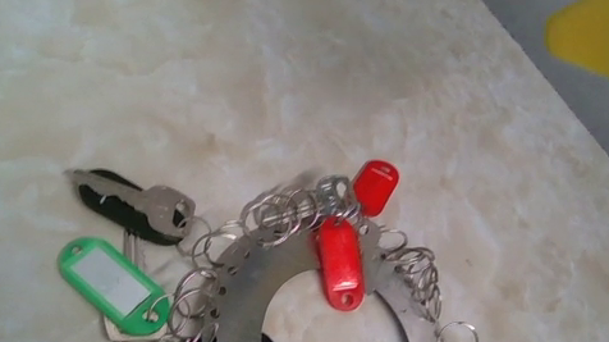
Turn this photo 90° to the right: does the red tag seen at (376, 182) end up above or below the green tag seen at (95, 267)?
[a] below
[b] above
[a]
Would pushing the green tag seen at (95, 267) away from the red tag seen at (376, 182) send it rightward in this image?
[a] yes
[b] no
[b]
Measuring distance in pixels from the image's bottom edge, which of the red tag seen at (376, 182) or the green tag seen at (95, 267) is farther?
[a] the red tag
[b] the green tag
[a]
